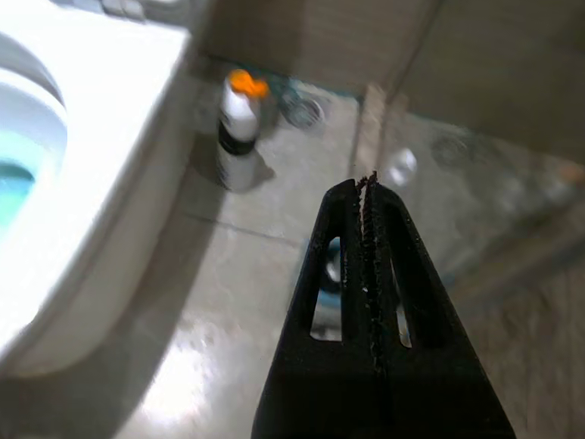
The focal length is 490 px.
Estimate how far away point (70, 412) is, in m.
0.715
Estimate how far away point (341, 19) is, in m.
0.874
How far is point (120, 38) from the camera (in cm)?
49.9
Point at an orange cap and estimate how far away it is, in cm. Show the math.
Location: (250, 86)
Opposite edges: (228, 76), (267, 92)
Span in pixels = √((267 - 228)² + (92 - 76)²) = 42 px
Physical span ≈ 5.9 cm
Distance from the camera = focal length × physical span / span in pixels = 490 × 5.9 / 42 = 68.8 cm
